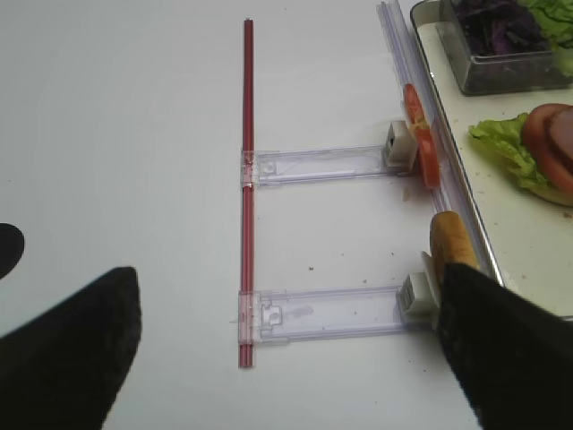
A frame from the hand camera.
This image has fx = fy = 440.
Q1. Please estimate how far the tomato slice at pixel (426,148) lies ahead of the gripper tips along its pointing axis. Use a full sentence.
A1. Along the gripper's pointing direction, the tomato slice at pixel (426,148) lies ahead of the fingertips by 22.3 cm.

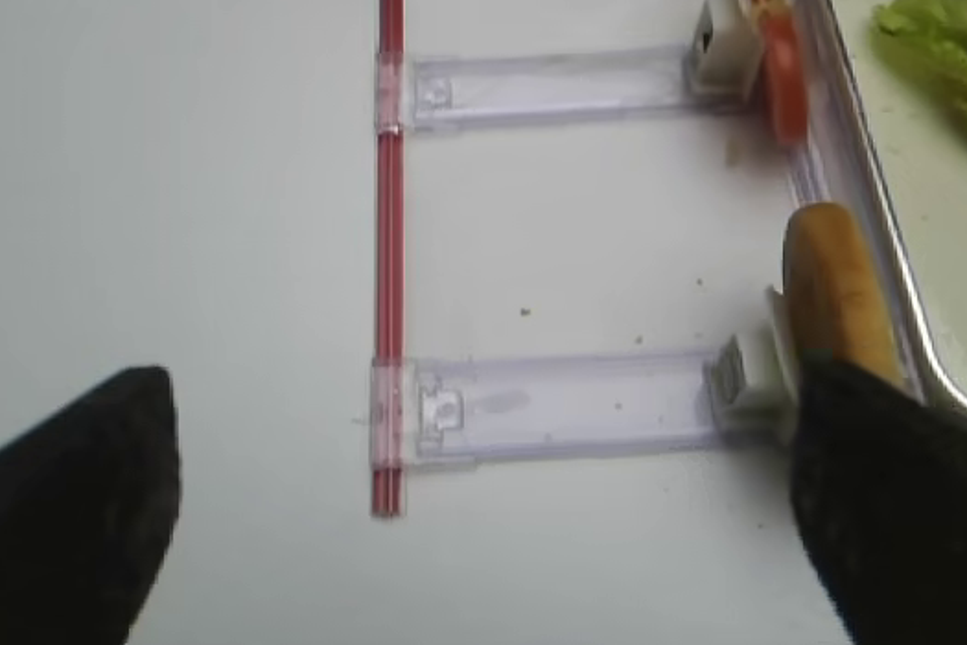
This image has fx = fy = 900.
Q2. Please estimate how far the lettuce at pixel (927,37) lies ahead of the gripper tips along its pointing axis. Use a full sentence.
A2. Along the gripper's pointing direction, the lettuce at pixel (927,37) lies ahead of the fingertips by 25.8 cm.

